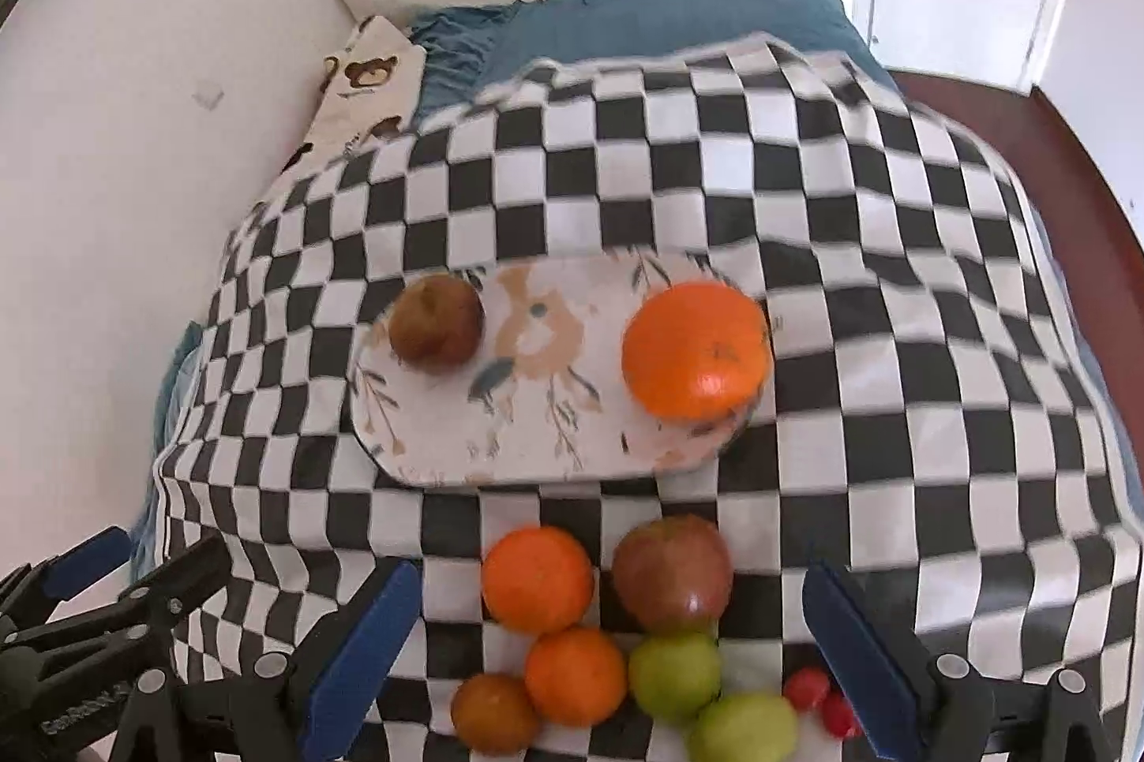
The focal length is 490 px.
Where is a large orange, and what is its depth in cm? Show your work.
Position in the image: (695, 352)
Opposite edges: (621, 357), (769, 349)
Size in pixels = √((769 - 621)² + (357 - 349)²) = 148 px
Physical size ≈ 7.9 cm
Distance from the camera = focal length × physical size / size in pixels = 490 × 7.9 / 148 = 26.2 cm
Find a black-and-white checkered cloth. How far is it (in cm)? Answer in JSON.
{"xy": [888, 379], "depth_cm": 24.7}
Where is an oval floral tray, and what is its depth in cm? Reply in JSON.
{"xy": [486, 433], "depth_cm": 30.9}
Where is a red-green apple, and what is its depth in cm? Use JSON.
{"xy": [672, 574], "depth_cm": 23.5}
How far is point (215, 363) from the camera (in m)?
0.372
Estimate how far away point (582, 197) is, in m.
0.324
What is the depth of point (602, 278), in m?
0.325
